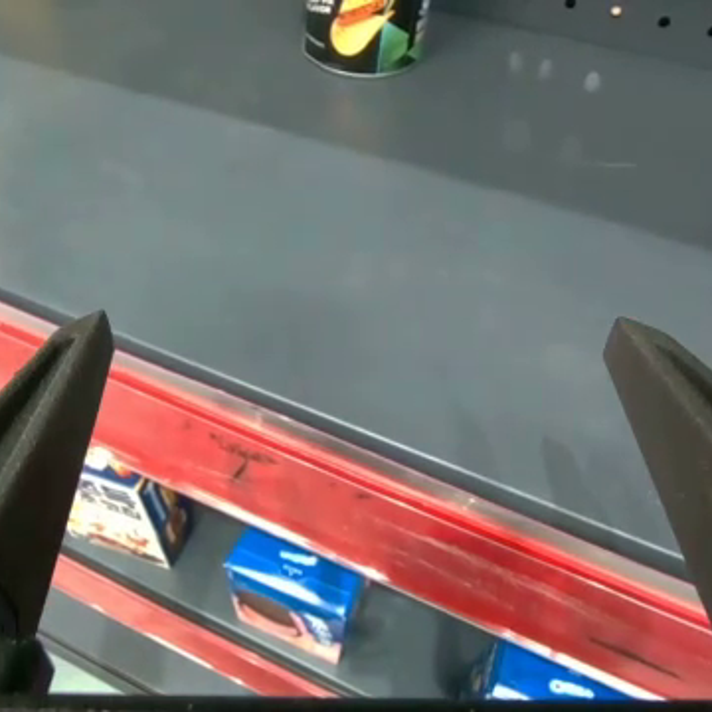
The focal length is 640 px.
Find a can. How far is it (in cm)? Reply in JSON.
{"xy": [362, 38], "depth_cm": 32.8}
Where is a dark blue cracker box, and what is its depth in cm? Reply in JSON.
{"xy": [295, 592], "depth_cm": 42.6}
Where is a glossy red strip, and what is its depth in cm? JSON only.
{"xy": [424, 542], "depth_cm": 21.7}
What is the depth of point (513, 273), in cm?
25.9
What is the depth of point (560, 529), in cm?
20.0
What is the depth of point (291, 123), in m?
0.309
